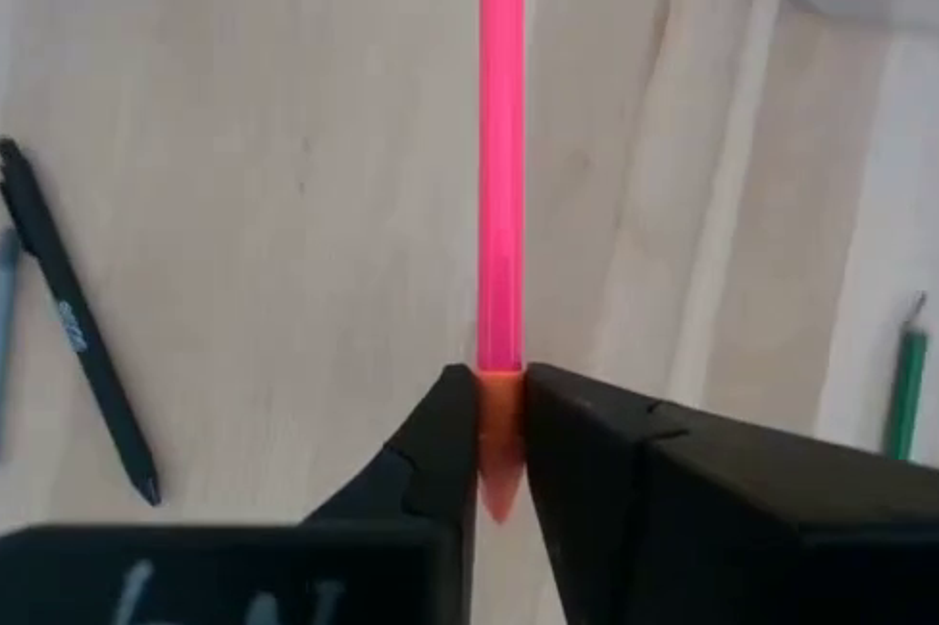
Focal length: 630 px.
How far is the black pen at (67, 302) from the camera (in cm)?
23.0
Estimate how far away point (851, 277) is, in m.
0.245
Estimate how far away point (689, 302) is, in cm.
24.2
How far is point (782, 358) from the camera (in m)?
0.243
